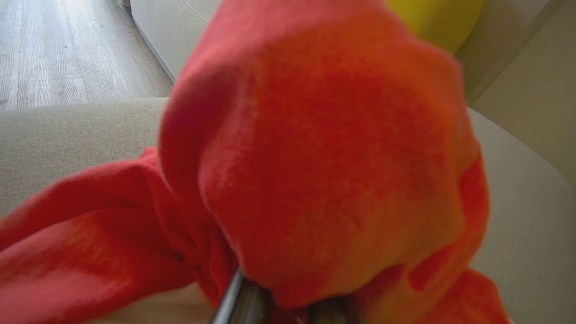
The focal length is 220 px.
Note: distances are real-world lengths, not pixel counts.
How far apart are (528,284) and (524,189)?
17.3cm

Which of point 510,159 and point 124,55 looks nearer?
point 510,159

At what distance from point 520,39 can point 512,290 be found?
768mm

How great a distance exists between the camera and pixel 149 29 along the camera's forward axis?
0.789m

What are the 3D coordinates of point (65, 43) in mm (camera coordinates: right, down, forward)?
(-913, -484, 861)

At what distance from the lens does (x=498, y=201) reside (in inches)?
10.00

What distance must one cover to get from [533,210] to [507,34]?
2.087ft

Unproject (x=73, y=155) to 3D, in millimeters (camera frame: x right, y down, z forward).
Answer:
(-165, -5, 166)

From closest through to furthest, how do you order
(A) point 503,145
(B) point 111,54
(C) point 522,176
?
(C) point 522,176
(A) point 503,145
(B) point 111,54

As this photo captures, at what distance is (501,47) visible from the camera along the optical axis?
2.023ft

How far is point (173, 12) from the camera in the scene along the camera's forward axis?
0.615 metres

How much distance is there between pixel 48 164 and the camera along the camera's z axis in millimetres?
155

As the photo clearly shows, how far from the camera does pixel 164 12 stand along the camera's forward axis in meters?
0.643

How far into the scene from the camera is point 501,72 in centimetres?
63.7

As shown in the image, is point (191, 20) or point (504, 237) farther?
point (191, 20)

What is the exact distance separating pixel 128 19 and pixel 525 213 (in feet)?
5.527

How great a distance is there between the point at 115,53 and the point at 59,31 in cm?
31.4

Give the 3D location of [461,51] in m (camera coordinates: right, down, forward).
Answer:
(0.542, -0.341, 0.672)

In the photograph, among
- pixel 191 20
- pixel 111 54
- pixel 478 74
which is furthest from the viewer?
pixel 111 54

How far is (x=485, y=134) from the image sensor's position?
39.2cm

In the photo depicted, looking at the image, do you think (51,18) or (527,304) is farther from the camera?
(51,18)

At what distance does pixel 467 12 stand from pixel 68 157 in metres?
0.832

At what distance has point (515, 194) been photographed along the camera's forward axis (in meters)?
0.273
